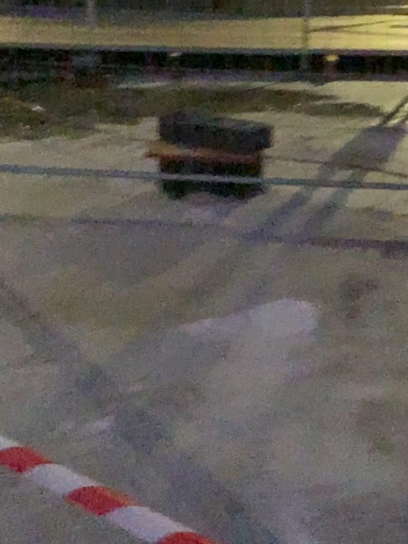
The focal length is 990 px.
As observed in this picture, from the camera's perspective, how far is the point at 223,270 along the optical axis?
445 cm

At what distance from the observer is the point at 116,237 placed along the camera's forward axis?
4.83 m

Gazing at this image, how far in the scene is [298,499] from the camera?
2736 mm

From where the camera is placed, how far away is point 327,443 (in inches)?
119

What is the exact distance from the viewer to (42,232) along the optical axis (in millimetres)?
4853

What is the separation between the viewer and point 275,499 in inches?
108

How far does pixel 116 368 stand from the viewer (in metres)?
3.50

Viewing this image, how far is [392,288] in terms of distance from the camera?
4.23m

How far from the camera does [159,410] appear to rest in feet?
10.5
